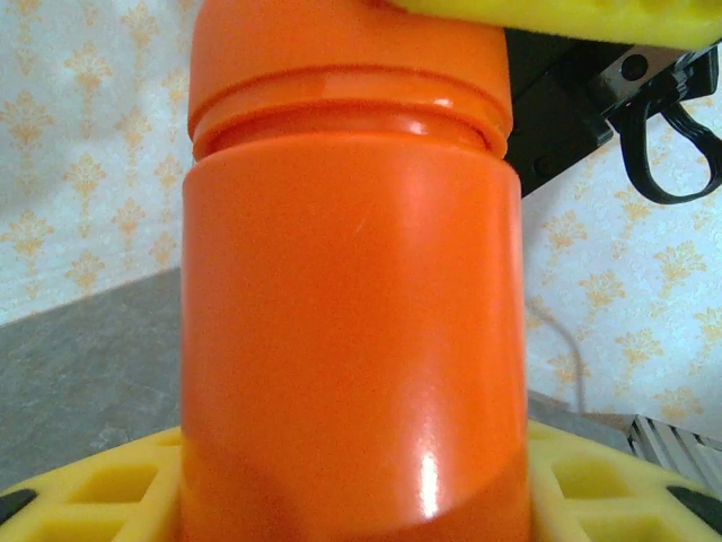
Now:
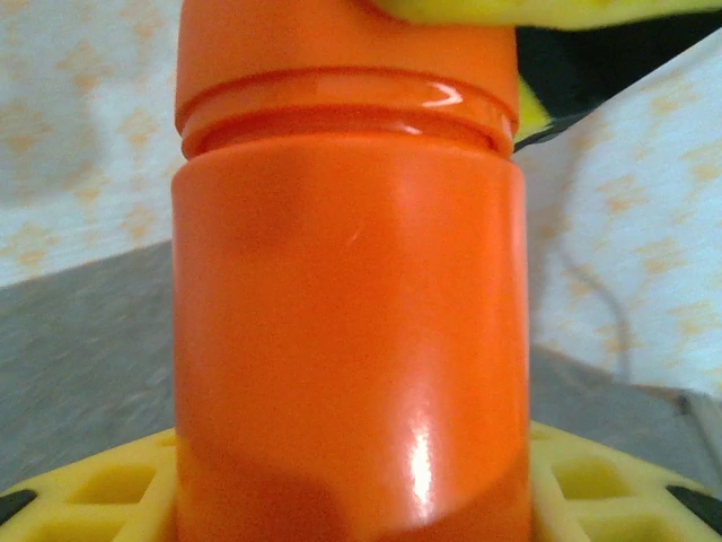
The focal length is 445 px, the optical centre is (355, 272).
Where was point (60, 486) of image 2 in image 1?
on the gripper
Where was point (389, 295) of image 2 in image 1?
moved
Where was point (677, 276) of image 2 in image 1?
[620, 306]
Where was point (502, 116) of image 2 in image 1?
moved
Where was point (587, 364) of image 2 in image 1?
[543, 394]
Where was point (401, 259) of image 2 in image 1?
moved
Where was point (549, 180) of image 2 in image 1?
hidden
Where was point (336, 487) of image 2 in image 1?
moved
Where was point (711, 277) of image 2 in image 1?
[650, 307]
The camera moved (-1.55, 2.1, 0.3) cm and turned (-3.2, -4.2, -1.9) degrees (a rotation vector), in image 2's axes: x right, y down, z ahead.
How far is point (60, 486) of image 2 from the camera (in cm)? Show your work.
Same point in image 1: it moves with the camera, so can't triangulate
Estimated depth ~ 6.2 cm
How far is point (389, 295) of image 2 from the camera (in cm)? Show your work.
Same point in image 1: it moved, so can't triangulate
Estimated depth ~ 5.1 cm
